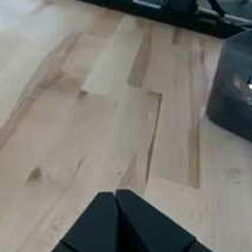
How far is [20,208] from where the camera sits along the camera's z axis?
26.1 cm

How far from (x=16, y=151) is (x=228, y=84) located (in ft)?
0.74

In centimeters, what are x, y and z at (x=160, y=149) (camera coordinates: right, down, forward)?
(3.0, 2.1, 36.7)

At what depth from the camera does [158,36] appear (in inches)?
25.03

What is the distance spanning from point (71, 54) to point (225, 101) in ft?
0.65

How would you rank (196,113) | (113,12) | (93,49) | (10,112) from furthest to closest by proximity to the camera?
(113,12), (93,49), (196,113), (10,112)

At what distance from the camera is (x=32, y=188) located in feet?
0.92

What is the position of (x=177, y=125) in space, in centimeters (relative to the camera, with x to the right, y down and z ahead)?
(5.0, 0.0, 41.2)

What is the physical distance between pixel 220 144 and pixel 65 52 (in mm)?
223

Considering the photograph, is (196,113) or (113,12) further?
(113,12)

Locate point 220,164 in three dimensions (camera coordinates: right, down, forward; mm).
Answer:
(84, 36, 371)

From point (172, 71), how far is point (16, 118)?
24.7cm

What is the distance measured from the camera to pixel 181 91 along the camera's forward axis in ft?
1.59

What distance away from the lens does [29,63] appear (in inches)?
17.67

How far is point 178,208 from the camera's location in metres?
0.30

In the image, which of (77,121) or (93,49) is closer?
(77,121)

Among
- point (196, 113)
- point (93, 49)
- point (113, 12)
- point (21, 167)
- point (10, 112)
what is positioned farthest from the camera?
point (113, 12)

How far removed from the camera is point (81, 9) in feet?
2.17

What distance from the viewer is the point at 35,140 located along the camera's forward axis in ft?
1.08

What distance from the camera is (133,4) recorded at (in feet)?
2.29

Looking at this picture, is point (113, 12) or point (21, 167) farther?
point (113, 12)

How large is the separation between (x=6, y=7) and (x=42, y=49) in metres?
0.14

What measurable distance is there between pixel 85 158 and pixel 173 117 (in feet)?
0.44
